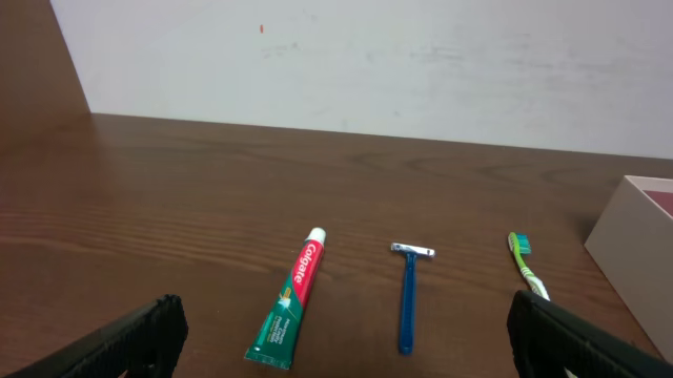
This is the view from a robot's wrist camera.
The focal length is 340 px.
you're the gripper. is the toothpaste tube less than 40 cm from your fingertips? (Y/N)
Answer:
Y
